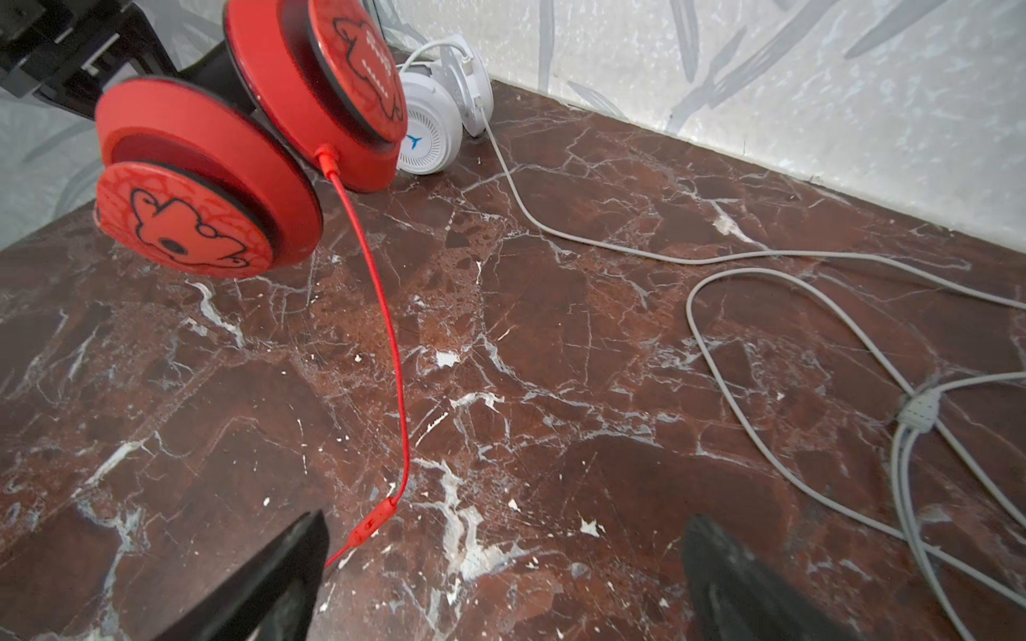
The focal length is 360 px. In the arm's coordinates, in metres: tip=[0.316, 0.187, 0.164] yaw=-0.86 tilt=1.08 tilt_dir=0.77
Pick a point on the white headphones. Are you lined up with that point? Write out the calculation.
White headphones: at (450, 101)
Where the gripper would land, going straight down: (522, 566)
Offset right in the image ≈ -0.055 m
Offset up in the image ≈ 0.382 m
Image right, in the arm's axes = (cos(yaw), sin(yaw)) = (cos(-0.86), sin(-0.86)) = (0.652, -0.758)
Image up, in the arm's axes = (-sin(yaw), cos(yaw)) = (0.758, 0.652)
Move = offset right × image right + offset up × image up = -0.055 × (0.652, -0.758) + 0.382 × (0.758, 0.652) = (0.254, 0.291) m
Target = tip + move = (0.316, 0.187) + (0.254, 0.291) = (0.570, 0.478) m
Distance to move = √(0.254² + 0.291²) = 0.386 m
Lined up (within 0.02 m)? 0.386 ≥ 0.02, so no
